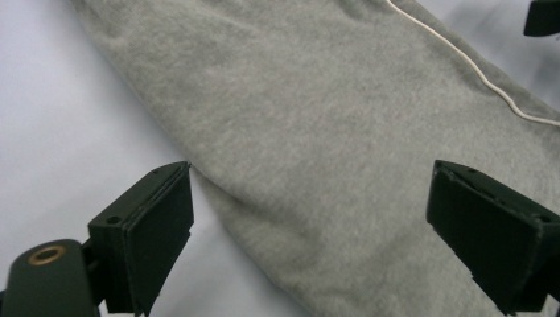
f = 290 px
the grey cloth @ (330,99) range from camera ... 7.4 in
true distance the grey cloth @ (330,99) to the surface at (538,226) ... 5.5 in
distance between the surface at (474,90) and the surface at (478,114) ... 0.9 in
